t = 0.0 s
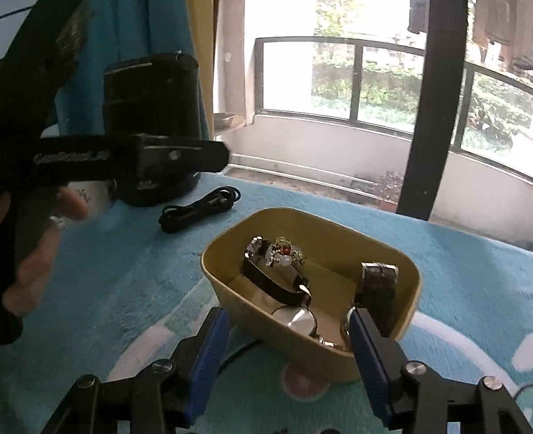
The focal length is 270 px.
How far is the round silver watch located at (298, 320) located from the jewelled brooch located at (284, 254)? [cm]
6.4 cm.
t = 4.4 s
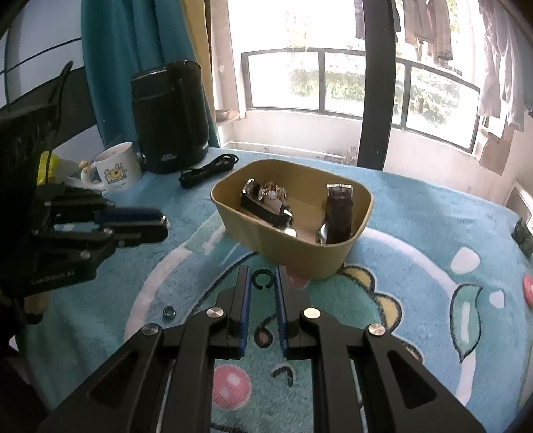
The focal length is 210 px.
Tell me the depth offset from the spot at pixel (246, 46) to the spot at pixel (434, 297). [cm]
-137.5 cm.
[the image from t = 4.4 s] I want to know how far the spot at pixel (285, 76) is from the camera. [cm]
160.4 cm.
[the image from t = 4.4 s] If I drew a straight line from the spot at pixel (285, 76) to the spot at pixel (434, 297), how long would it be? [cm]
197.8 cm.
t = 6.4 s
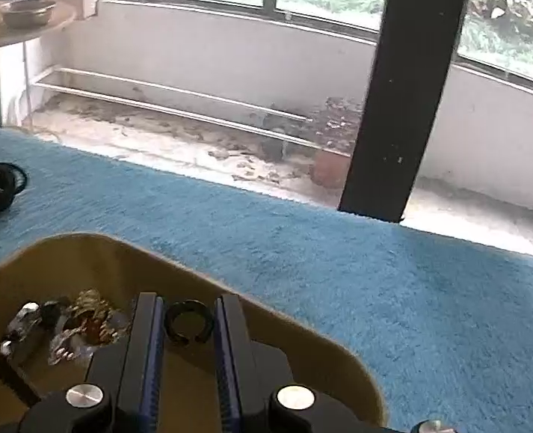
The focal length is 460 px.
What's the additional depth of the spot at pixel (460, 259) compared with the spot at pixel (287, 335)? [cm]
12.6 cm.
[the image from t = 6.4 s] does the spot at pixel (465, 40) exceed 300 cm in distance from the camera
No.
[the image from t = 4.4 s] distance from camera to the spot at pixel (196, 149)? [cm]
38.1 cm.
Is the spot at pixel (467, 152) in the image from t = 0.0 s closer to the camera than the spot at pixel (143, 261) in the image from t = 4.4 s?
No.
